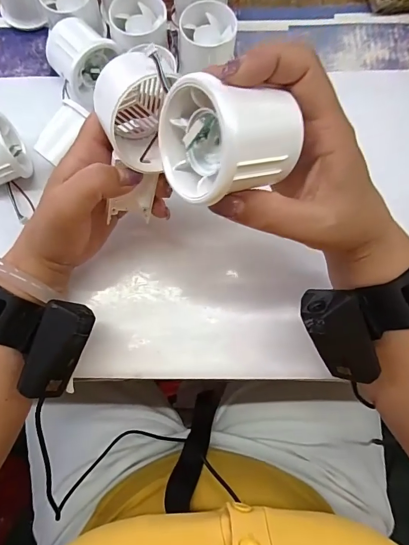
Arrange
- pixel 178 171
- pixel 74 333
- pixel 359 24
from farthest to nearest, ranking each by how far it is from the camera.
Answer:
pixel 359 24 > pixel 74 333 > pixel 178 171

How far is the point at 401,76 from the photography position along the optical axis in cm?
37.9

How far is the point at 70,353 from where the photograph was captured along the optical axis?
24.9 cm

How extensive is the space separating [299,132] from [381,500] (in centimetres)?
43.4

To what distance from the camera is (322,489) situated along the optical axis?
1.328ft

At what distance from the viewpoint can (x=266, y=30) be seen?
1.276 feet

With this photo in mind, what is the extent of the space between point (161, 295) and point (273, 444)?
231 mm

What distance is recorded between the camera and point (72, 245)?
0.250m

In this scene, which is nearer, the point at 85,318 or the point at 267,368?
the point at 85,318

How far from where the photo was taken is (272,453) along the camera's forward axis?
41.9cm

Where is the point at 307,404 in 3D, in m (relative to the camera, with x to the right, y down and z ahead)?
(0.122, 0.159, 0.456)

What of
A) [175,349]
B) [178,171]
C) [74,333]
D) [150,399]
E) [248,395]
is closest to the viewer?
[178,171]

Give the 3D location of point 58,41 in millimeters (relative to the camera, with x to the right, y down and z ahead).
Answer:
(-126, -199, 314)

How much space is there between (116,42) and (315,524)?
398mm

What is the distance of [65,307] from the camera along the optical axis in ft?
0.814

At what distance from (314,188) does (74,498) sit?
1.330 ft

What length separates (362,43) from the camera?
38.9 cm

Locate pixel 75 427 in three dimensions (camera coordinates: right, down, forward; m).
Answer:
(-0.162, 0.194, 0.451)

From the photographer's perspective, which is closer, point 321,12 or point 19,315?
point 19,315

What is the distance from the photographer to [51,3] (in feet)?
1.098

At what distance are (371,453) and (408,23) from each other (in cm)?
45.9

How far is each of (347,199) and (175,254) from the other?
18.7 centimetres

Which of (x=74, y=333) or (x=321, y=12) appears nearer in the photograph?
(x=74, y=333)
